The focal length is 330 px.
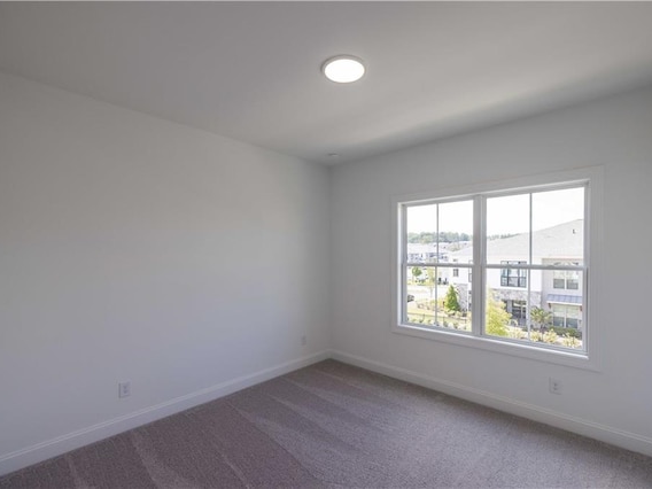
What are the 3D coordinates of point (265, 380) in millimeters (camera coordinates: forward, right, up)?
(3679, -657, -1492)

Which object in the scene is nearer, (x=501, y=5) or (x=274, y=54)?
(x=501, y=5)

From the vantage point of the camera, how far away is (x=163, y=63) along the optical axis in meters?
2.08

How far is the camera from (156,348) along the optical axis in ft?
9.53

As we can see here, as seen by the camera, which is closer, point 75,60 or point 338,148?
point 75,60

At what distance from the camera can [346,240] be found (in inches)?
170

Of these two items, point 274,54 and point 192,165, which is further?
point 192,165

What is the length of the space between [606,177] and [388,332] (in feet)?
8.15

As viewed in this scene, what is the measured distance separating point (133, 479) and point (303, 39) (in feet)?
9.35

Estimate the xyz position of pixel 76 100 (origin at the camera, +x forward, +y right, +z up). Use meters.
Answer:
(2.50, -1.83, 1.06)

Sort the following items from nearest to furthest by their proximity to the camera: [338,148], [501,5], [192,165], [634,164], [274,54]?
[501,5] < [274,54] < [634,164] < [192,165] < [338,148]

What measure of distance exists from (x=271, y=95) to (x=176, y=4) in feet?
3.12

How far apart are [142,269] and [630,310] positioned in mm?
3762

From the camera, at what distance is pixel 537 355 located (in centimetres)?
277

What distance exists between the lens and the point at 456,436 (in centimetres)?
256

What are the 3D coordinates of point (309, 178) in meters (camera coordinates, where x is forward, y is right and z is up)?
(4.24, -0.21, 0.84)

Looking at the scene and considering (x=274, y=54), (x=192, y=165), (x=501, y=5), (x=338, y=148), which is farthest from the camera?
(x=338, y=148)

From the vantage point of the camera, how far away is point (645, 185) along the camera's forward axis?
2.31 m

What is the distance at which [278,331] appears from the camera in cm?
388

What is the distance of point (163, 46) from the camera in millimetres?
1904

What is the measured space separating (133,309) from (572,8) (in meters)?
3.44

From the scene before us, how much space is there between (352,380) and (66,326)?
2.65 meters

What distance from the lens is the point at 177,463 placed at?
7.56 feet
